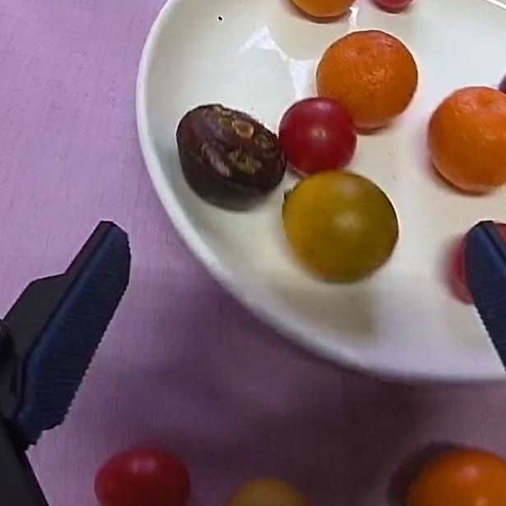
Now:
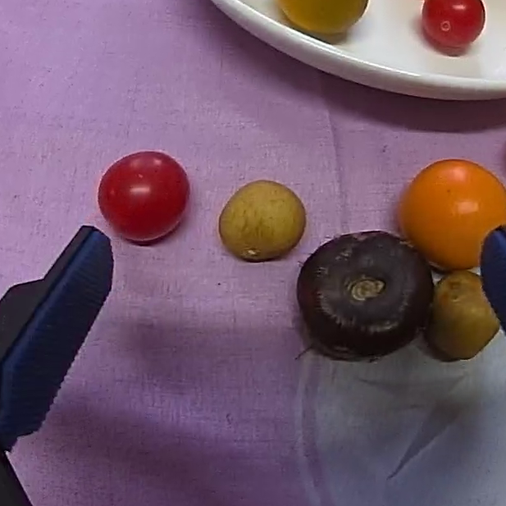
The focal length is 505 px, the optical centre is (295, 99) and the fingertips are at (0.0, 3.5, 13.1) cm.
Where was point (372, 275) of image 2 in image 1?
out of view
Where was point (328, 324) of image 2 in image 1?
out of view
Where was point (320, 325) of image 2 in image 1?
out of view
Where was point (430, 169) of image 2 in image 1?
[445, 462]
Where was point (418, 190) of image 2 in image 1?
[430, 486]
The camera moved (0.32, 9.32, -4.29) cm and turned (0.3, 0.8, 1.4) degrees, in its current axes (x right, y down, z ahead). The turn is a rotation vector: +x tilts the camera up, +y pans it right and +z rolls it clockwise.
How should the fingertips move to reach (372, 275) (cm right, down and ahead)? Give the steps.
Same point in image 1: out of view, so can't triangulate
Depth ≈ 14.6 cm
Right of the camera ≈ 2.3 cm
Down from the camera ≈ 5.3 cm
From the fingertips = (right, down, depth) - fingertips = (2.3, 5.3, 14.6) - (0.0, 3.5, 13.1) = (2.3, 1.8, 1.5) cm
Between the fingers? no
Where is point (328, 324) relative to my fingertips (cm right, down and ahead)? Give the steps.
Same point in image 1: out of view, so can't triangulate
Depth ≈ 13.6 cm
Right of the camera ≈ 1.0 cm
Down from the camera ≈ 6.5 cm
From the fingertips = (right, down, depth) - fingertips = (1.0, 6.5, 13.6) - (0.0, 3.5, 13.1) = (1.0, 3.0, 0.5) cm
Between the fingers? no
